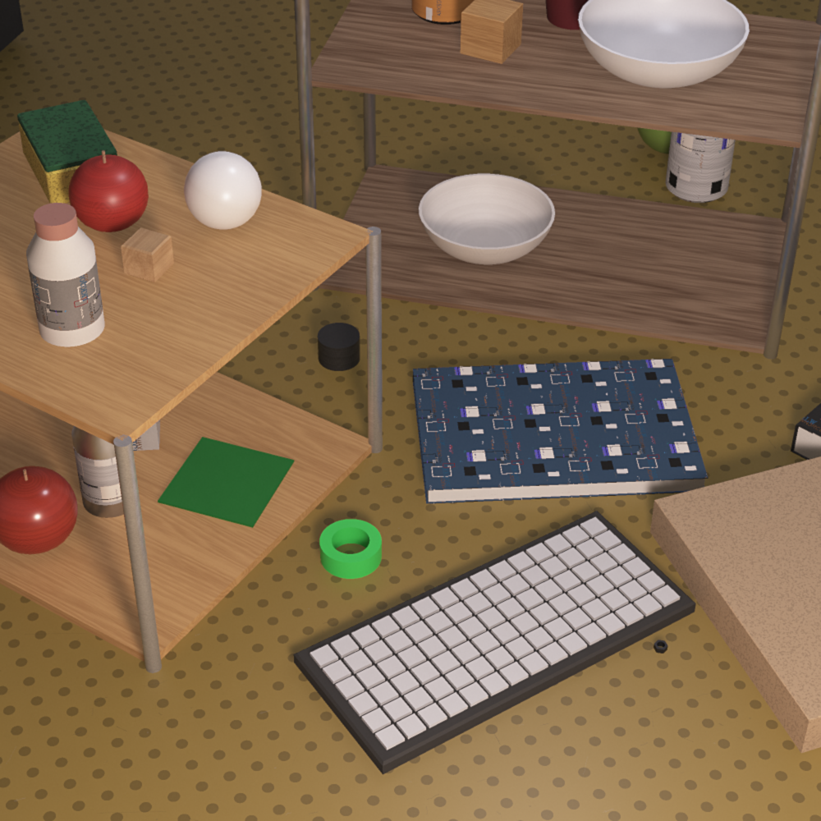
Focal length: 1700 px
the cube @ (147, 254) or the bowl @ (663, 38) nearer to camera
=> The cube
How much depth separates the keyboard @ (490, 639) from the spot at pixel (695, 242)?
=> ~1.4 feet
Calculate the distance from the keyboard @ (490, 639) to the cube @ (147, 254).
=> ~1.3 feet
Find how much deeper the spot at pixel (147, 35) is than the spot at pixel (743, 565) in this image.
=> ~2.5 feet
